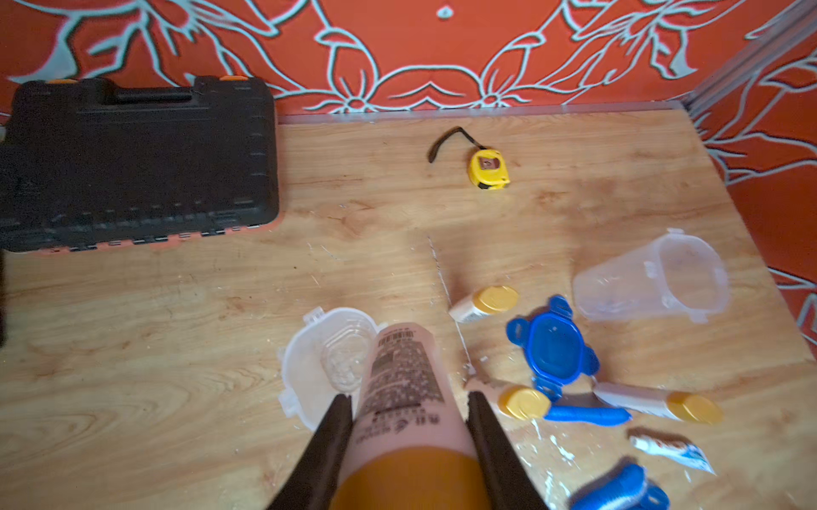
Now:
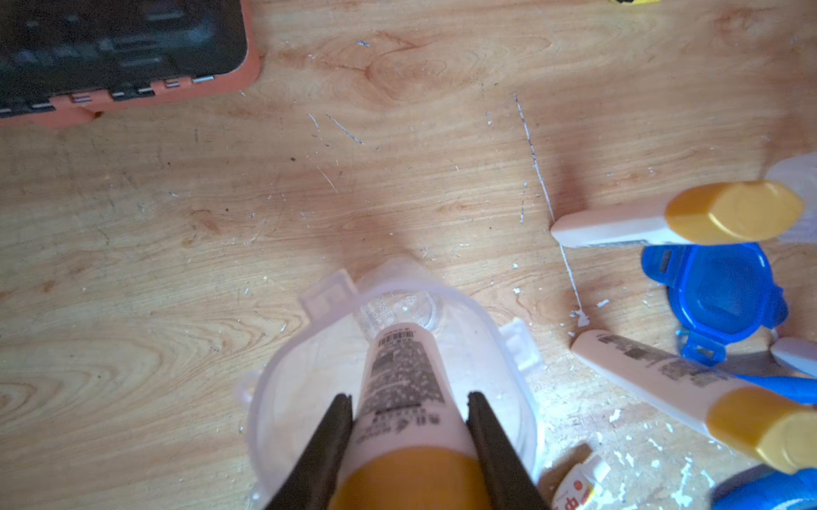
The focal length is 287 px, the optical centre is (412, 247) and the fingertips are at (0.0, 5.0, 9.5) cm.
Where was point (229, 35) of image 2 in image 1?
[271, 207]
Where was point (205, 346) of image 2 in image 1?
[221, 387]
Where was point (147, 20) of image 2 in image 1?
[234, 203]
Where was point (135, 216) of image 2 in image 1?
[192, 300]
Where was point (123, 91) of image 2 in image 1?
[208, 232]
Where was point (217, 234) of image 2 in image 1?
[242, 312]
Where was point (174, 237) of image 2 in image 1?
[214, 314]
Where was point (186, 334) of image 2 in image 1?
[210, 379]
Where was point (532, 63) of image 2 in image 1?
[436, 217]
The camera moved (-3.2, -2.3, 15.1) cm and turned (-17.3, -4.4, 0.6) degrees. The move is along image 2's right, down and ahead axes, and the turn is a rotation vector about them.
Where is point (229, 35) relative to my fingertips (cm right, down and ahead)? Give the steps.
Match in image 1: (271, 207)
Lens distortion: small, but non-square pixels can throw off triangulation
Estimated depth ~ 16.9 cm
Right of the camera ~ -10.9 cm
Down from the camera ~ -11.7 cm
From the fingertips = (right, down, depth) - fingertips = (-10.9, -11.7, 16.9) - (0.0, 5.0, 9.5) = (-10.9, -16.7, 7.4) cm
Would closing now pinch that exact spot? no
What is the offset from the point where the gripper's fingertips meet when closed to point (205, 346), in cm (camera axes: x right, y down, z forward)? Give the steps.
Match in image 1: (221, 387)
Lens distortion: small
Corrected for the turn = (221, 387) rotated by (17.3, 4.4, -0.6) degrees = (267, 289)
Shift in x = 267 - 205 = 62 px
Pixels from centre = 267 - 412 = -145 px
Depth = (focal length * move right - pixels from centre * move ahead) / shift = (287 * (-3.2) - (-145) * 15.1) / 62 = (-918.4 - (-2189.5)) / 62 = 1271.1 / 62 = 20.5 cm
Right of the camera ~ -14.9 cm
Down from the camera ~ 6.7 cm
From the fingertips = (right, down, depth) - fingertips = (-14.9, 6.7, 20.5) - (0.0, 5.0, 9.5) = (-14.9, 1.7, 11.0) cm
Would closing now pinch that exact spot? no
